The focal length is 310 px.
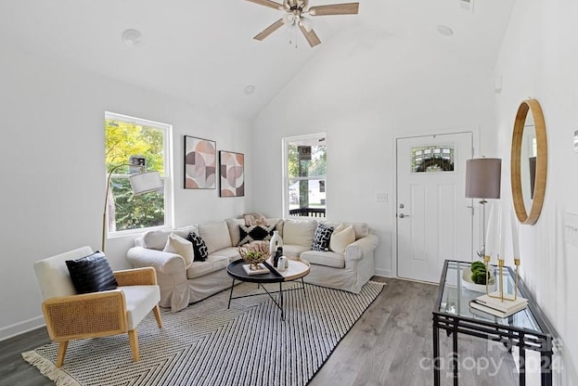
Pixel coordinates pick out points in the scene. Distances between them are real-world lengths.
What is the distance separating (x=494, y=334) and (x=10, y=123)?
3935 millimetres

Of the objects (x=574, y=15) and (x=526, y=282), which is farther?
(x=526, y=282)

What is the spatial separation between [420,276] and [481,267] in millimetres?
2511

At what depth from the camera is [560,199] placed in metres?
1.34

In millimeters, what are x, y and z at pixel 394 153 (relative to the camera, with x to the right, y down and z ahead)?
(1504, -562, 4391)

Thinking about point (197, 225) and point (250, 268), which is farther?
point (197, 225)

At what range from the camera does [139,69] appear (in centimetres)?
358

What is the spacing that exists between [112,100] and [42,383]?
281 cm

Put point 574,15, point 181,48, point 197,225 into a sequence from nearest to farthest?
point 574,15
point 181,48
point 197,225

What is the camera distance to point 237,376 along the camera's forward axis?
2169 millimetres

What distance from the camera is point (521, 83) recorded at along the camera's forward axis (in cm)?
215

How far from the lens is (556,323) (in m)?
1.39

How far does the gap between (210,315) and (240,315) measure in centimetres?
31

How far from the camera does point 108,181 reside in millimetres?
3394

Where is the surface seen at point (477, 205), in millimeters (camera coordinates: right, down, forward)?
(2344, 156, 3854)

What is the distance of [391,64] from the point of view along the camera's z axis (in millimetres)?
4377

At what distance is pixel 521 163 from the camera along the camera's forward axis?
79.1 inches

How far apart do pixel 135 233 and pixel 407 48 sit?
4356 millimetres

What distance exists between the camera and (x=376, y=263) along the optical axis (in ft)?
15.0

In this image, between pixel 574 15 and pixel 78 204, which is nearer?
pixel 574 15

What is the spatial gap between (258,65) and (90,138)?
2.49 meters

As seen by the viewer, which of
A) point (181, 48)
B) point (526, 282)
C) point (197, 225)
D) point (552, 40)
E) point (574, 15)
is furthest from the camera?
point (197, 225)

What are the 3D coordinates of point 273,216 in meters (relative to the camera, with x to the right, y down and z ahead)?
(-0.29, 0.43, 5.55)
